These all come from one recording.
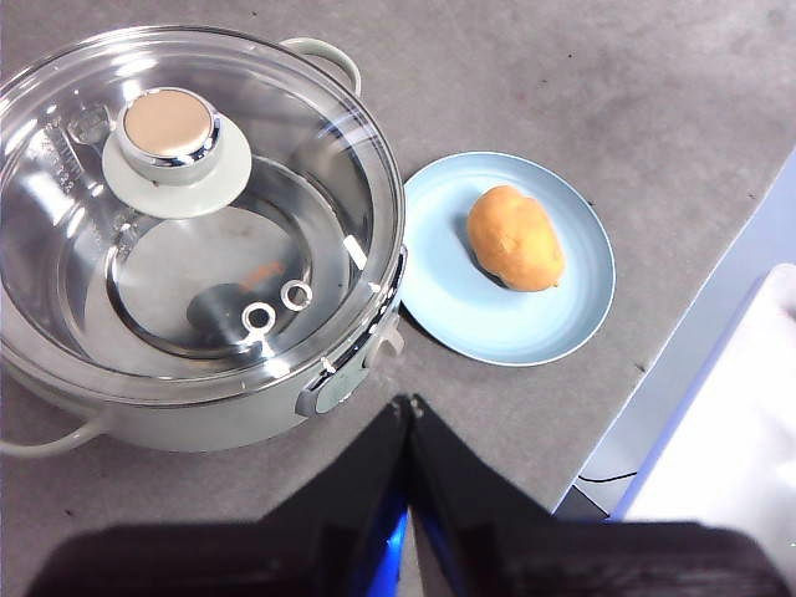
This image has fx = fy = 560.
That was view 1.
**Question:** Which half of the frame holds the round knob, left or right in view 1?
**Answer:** Left

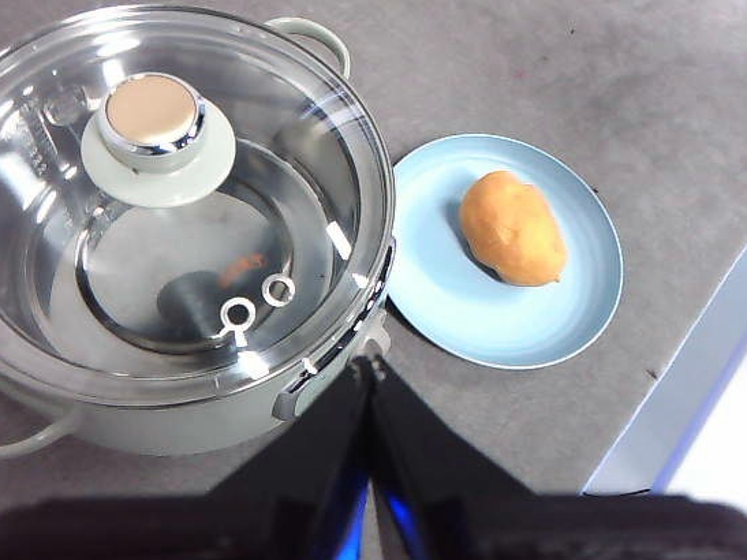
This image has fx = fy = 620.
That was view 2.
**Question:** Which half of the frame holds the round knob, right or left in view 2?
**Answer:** Left

